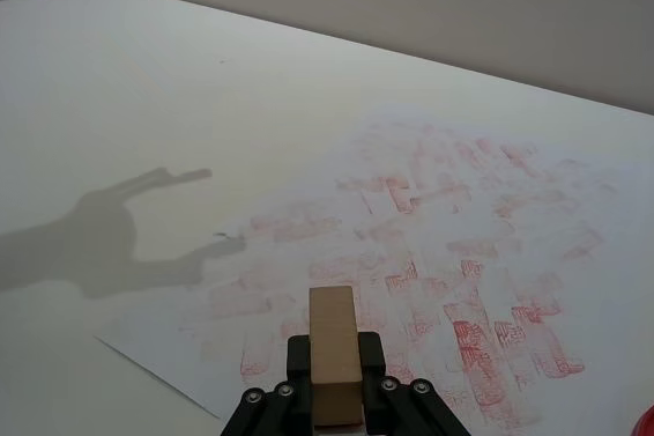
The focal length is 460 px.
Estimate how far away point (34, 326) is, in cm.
21.1
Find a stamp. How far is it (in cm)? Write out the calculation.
Location: (334, 347)
Endpoints: (333, 287), (337, 426)
Size in pixels = sqrt((337 - 333)**2 + (426 - 287)**2) = 139 px
Real size ~ 5.2 cm
Depth = focal length * real size / size in pixels = 460 * 5.2 / 139 = 17.2 cm
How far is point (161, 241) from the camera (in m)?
0.26
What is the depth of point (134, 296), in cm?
22.6
